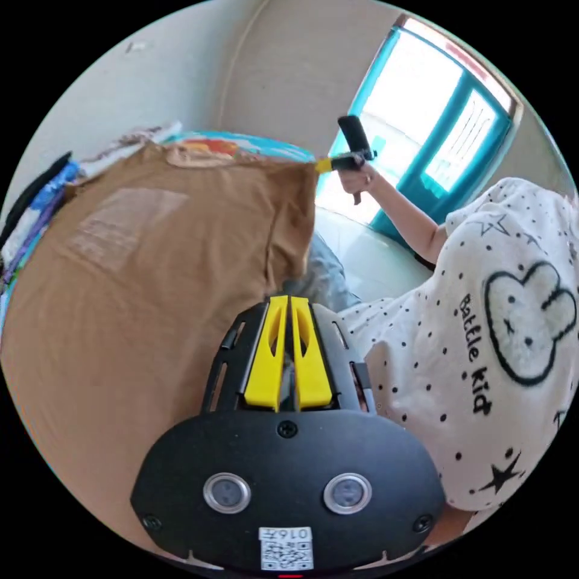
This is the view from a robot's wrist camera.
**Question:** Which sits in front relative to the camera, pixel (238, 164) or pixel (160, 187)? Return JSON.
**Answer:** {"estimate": "pixel (160, 187)"}

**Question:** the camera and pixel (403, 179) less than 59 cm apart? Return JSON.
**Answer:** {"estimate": false}

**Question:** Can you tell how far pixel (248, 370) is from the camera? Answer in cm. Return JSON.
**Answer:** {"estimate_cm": 7.0}

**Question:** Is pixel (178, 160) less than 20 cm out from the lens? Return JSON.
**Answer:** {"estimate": false}

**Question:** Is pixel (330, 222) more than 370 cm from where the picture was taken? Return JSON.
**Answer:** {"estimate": false}

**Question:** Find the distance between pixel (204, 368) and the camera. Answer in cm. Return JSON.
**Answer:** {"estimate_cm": 14.9}

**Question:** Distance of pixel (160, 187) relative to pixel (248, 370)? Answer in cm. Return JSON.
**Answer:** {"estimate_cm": 40.1}

